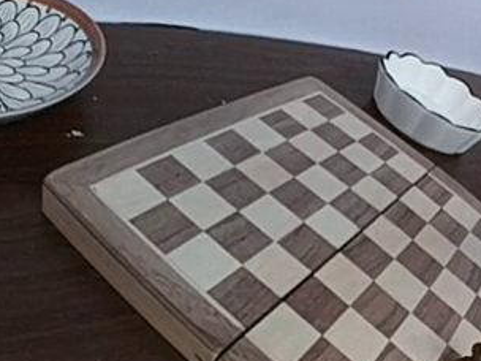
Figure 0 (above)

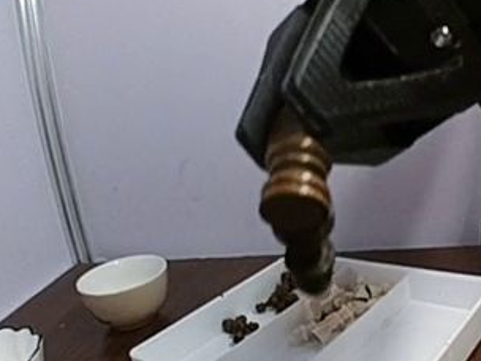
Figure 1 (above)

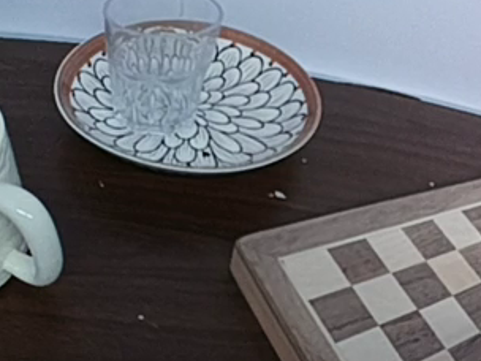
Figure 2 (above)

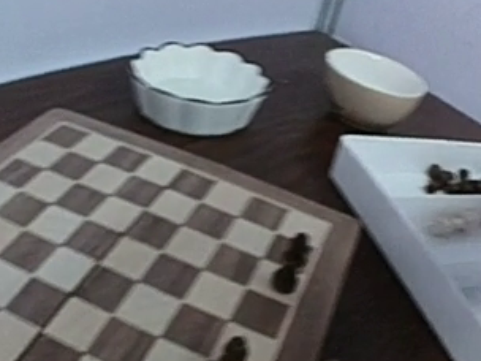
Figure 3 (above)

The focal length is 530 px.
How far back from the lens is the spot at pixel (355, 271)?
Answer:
Around 0.392 meters.
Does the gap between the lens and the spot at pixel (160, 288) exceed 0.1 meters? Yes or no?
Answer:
Yes.
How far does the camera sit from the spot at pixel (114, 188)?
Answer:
Around 0.380 meters.
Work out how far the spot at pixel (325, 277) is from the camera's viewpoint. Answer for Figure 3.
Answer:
Around 0.346 meters.
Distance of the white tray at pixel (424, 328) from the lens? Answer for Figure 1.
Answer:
Around 0.498 meters.
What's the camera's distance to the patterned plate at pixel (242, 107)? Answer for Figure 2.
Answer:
Around 0.444 meters.
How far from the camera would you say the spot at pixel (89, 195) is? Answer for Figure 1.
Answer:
Around 0.954 meters.
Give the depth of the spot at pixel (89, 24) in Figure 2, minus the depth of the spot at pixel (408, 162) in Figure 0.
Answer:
0.089 meters.
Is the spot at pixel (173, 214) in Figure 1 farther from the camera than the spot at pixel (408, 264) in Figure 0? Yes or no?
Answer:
Yes.
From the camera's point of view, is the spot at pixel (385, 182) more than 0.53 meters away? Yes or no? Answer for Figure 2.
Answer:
No.
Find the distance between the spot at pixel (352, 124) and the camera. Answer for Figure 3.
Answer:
Around 0.590 meters.
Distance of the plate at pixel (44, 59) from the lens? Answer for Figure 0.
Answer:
Around 0.406 meters.
